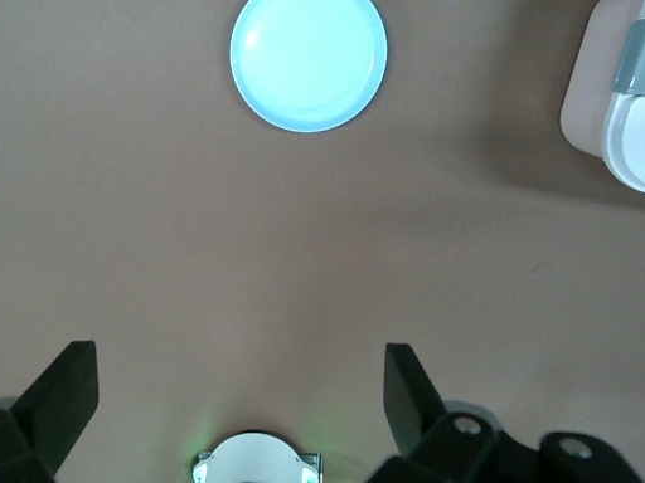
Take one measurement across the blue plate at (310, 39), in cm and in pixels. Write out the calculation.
Real size ≈ 18.4 cm
Edges: (231, 51), (386, 51)
Size in pixels = 386 − 231 = 155 px
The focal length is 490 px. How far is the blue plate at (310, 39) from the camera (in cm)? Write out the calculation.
Depth = focal length × real size ÷ size in pixels = 490 × 18.4 ÷ 155 = 58.2 cm
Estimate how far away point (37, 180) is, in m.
0.648
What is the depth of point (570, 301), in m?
0.657
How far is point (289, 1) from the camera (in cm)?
57.5
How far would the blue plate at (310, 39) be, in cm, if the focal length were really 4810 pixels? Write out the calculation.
Depth = focal length × real size ÷ size in pixels = 4810 × 18.4 ÷ 155 = 571.0 cm
